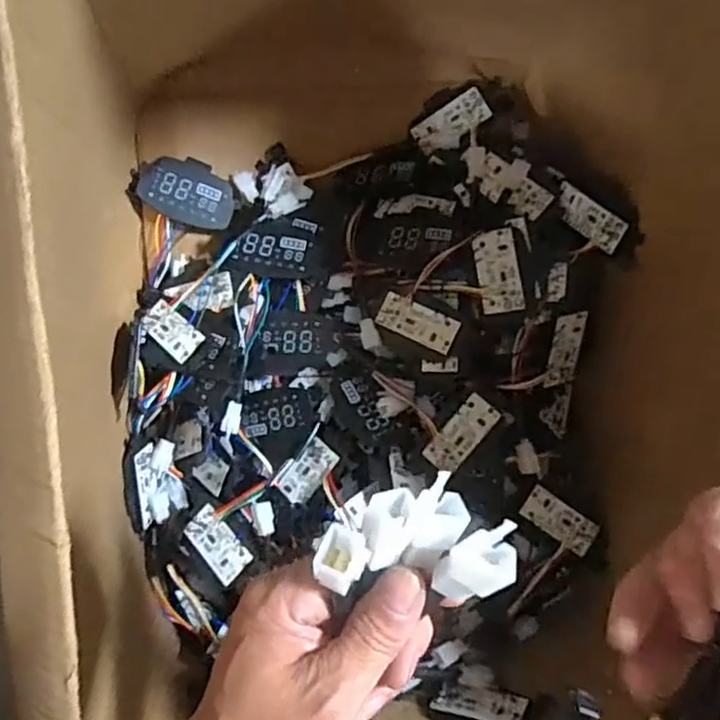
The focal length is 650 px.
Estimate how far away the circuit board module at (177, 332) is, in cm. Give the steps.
Edge pixels: (147, 310), (195, 353)
Real span ~ 6.6 cm
Span in pixels = sqrt((195 - 147)**2 + (353 - 310)**2) = 64 px
Depth = focal length * real span / span in pixels = 650 * 6.6 / 64 = 67.0 cm
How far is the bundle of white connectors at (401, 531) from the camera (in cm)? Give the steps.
Edge pixels: (316, 544), (517, 556)
Real span ~ 7.8 cm
Span in pixels = sqrt((517 - 316)**2 + (556 - 544)**2) = 201 px
Depth = focal length * real span / span in pixels = 650 * 7.8 / 201 = 25.2 cm
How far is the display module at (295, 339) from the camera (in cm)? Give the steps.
Edge pixels: (249, 355), (344, 355)
Real span ~ 10.1 cm
Span in pixels = 344 - 249 = 95 px
Depth = focal length * real span / span in pixels = 650 * 10.1 / 95 = 69.1 cm
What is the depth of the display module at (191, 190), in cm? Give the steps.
Edge pixels: (138, 170), (234, 214)
Real span ~ 11.5 cm
Span in pixels = sqrt((234 - 138)**2 + (214 - 170)**2) = 106 px
Depth = focal length * real span / span in pixels = 650 * 11.5 / 106 = 70.5 cm
